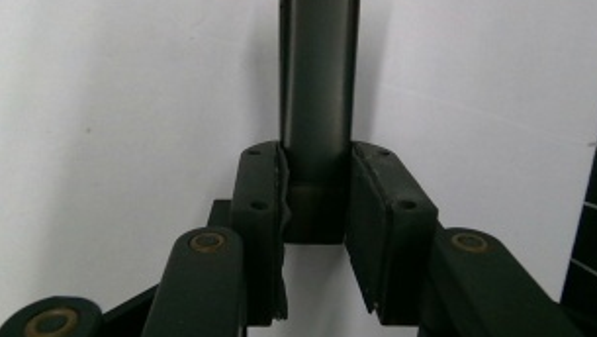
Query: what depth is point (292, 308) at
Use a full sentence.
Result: The camera is separated from point (292, 308) by 4.6 inches.
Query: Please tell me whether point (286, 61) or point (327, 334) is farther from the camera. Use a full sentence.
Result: Seen from the camera, of point (286, 61) and point (327, 334) the further one is point (327, 334).
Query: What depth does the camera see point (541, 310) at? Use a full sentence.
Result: Point (541, 310) is at a depth of 2.3 inches.
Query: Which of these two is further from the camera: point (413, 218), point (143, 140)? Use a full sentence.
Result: Looking at point (413, 218) and point (143, 140), the one further back is point (143, 140).
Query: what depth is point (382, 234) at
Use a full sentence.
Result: The estimated depth of point (382, 234) from the camera is 3.0 inches.
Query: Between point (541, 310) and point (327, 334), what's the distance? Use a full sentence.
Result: Between point (541, 310) and point (327, 334), the distance is 2.8 inches.
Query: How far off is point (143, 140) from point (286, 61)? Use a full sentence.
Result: The Euclidean distance from point (286, 61) to point (143, 140) measures 1.9 inches.
